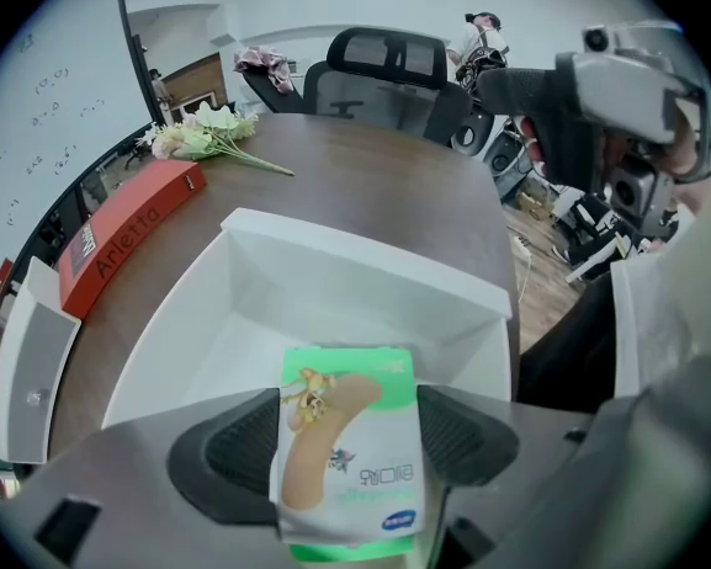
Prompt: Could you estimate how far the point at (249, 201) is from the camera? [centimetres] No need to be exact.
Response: approximately 19 centimetres

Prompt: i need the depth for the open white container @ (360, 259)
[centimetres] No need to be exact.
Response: approximately 9 centimetres

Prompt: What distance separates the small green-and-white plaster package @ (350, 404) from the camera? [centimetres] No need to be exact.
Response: approximately 8 centimetres

